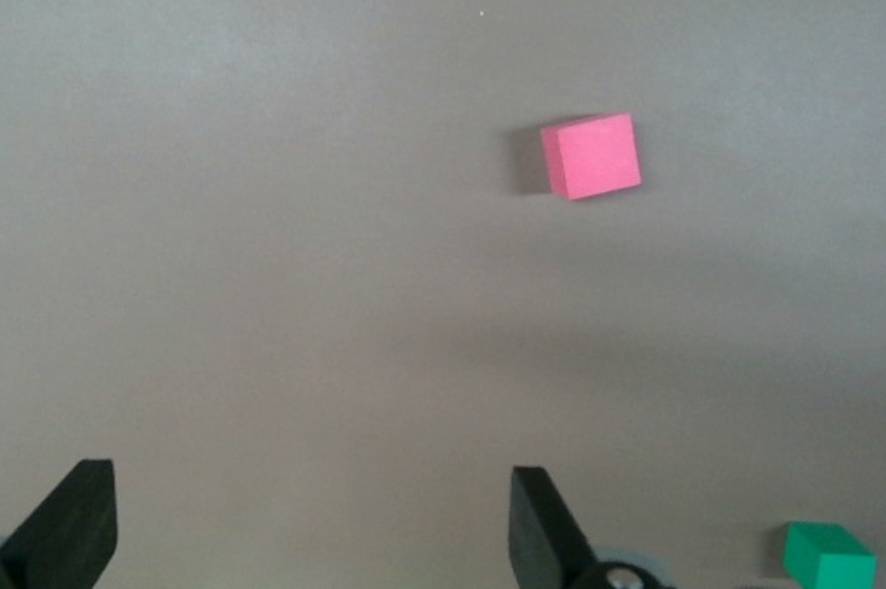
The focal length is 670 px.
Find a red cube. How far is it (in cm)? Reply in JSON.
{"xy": [590, 151], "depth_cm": 54.3}
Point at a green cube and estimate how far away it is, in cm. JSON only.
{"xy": [826, 558], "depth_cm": 60.8}
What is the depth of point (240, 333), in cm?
64.6
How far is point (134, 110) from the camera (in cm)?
61.3
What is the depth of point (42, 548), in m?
0.116
